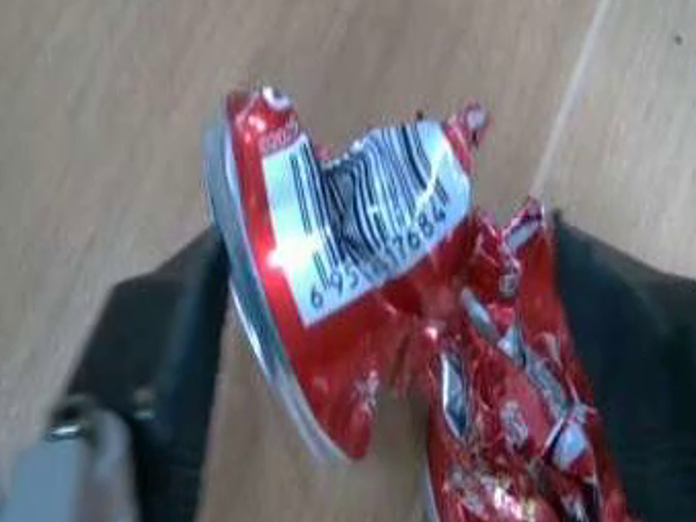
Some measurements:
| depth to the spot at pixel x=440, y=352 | 13.8 cm |
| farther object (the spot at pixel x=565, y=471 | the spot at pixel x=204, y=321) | The spot at pixel x=565, y=471 |
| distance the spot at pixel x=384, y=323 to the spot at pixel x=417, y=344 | 1.0 cm |
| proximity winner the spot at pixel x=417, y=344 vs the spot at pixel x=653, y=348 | The spot at pixel x=653, y=348 |
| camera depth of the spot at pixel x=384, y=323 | 12.9 cm |
